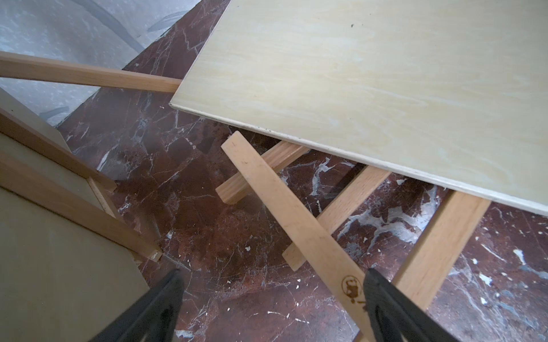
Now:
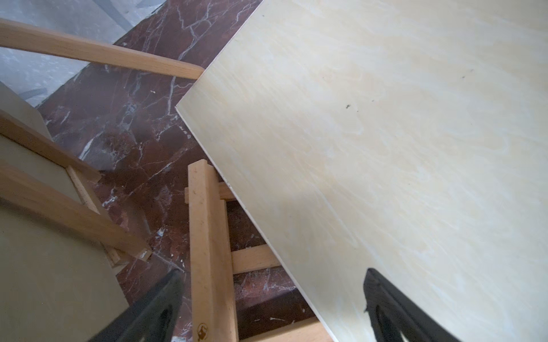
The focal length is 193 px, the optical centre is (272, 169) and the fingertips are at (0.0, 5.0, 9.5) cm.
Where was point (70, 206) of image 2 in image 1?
[89, 209]
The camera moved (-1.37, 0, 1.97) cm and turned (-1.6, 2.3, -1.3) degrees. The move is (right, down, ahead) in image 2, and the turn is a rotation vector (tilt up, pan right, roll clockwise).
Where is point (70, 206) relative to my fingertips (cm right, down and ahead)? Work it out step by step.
Same point in image 1: (89, 209)
Lens distortion: small
Without the rotation = (89, 209) rotated by (1.6, -2.3, 1.3) degrees = (74, 201)
Disparity in y = 201 - 206 = -5 px, too small to triangulate
Depth ≈ 16.4 cm
Right of the camera ≈ -17.3 cm
Down from the camera ≈ 2.9 cm
From the fingertips = (right, down, depth) - fingertips = (-17.3, 2.9, 16.4) - (0.0, 5.0, 9.5) = (-17.3, -2.1, 6.9) cm
Between the fingers? no
